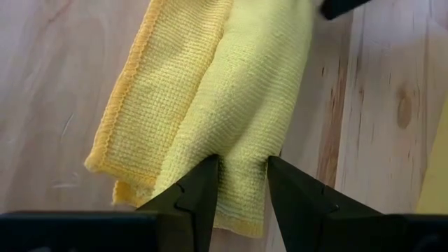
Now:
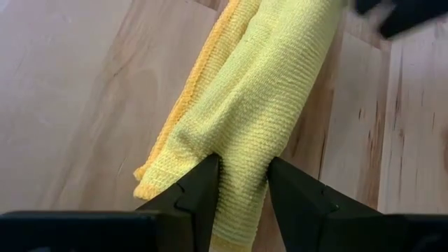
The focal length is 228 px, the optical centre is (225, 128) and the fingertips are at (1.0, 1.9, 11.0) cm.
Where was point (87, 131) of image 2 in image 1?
[20, 85]
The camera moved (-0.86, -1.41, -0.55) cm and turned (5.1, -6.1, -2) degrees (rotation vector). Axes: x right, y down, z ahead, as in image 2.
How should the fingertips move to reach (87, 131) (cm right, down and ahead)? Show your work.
Match in image 1: (20, 85)
Lens distortion: small
Without the rotation = (20, 85) rotated by (-5.1, 6.1, 2) degrees = (64, 102)
Parallax in y = 102 - 131 = -29 px
Pixels from centre = 102 - 128 = -26 px
Depth = (focal length * move down - pixels from centre * move ahead) / parallax = (228 * (-1.41) - (-26) * (-0.55)) / (-29) = (-321.48 - 14.3) / (-29) = -335.78 / (-29) = 11.6 cm
Right of the camera ~ -7.2 cm
Down from the camera ~ 0.2 cm
From the fingertips = (right, down, depth) - fingertips = (-7.2, 0.2, 11.6) - (1.0, 1.9, 11.0) = (-8.2, -1.7, 0.6) cm
Between the fingers? no
